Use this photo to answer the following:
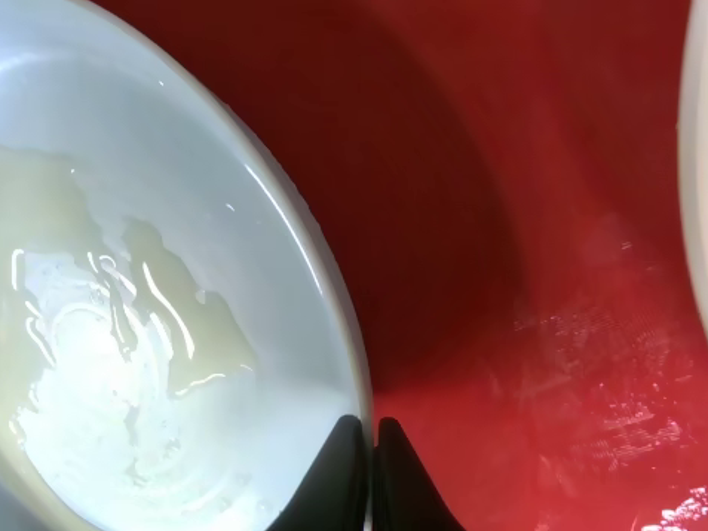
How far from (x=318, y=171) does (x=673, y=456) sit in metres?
0.090

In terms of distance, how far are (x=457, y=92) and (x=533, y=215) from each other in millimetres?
27

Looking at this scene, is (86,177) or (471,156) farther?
(86,177)

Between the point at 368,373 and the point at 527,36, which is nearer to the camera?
the point at 527,36

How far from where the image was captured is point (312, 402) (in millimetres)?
114

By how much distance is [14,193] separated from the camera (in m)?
0.132

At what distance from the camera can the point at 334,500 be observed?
0.062 metres

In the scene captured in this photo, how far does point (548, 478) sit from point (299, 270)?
6.9cm

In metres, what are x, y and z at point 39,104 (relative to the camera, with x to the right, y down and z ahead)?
(-0.076, -0.039, 0.118)

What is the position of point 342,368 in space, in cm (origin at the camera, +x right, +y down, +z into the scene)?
(-0.3, 2.3, 10.8)

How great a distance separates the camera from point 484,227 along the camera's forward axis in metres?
0.093

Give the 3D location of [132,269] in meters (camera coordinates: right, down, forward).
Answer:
(-0.057, 0.001, 0.124)

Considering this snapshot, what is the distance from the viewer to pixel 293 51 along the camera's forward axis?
0.098 m

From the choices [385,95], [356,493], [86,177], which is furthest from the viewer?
[86,177]

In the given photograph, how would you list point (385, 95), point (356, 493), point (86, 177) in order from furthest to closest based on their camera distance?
point (86, 177)
point (385, 95)
point (356, 493)

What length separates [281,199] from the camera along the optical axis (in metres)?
0.101

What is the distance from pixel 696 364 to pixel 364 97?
0.079 meters

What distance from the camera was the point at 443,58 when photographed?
88 mm

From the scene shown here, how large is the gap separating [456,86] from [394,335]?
53 millimetres

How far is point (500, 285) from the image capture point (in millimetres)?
94

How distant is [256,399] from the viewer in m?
0.121

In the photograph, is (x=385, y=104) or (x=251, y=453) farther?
(x=251, y=453)

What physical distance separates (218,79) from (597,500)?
121 millimetres
